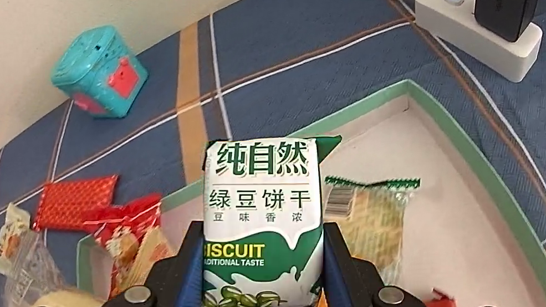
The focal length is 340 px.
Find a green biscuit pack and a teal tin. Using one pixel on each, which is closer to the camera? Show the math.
Green biscuit pack: at (264, 224), depth ~ 10.6 cm
Teal tin: at (97, 72), depth ~ 32.3 cm
Comparison: 10.6 < 32.3
Answer: green biscuit pack
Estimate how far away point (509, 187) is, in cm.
17.3
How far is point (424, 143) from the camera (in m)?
0.217
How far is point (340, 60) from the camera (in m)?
0.285
